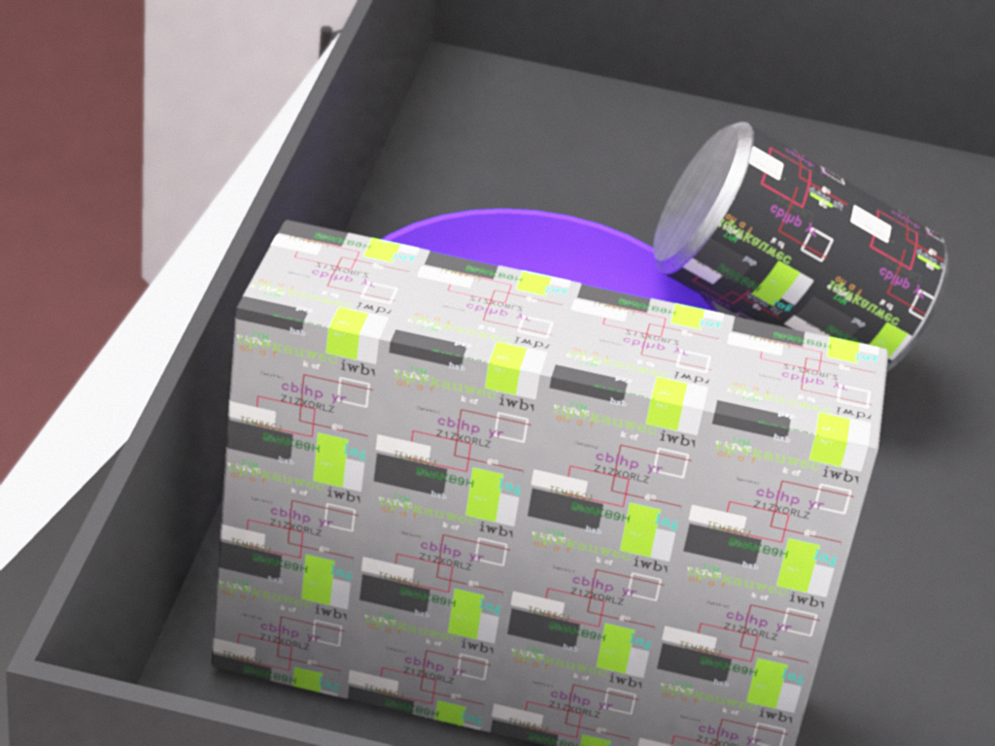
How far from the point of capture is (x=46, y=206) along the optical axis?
103.12 inches

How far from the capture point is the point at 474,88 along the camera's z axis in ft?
3.919

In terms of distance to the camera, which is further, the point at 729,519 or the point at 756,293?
the point at 756,293

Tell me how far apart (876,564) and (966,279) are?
218 mm

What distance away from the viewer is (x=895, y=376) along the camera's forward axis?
3.435ft

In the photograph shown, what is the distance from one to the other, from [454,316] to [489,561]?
91mm

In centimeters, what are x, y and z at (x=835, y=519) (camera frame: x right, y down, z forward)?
(11.4, 4.9, 76.3)

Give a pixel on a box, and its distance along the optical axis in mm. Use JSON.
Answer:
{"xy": [533, 498], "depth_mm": 784}

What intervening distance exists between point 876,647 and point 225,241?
0.370 metres

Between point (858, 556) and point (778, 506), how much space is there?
0.197m

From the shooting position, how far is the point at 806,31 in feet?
3.857

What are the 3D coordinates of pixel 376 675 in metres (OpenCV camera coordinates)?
(-0.045, 0.113, 0.844)

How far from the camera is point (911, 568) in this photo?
0.949 meters

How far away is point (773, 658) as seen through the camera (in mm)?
802

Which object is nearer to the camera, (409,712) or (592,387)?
(592,387)

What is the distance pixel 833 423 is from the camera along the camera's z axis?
0.753 metres

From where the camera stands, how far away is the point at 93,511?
75.6cm

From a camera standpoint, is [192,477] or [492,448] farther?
[192,477]
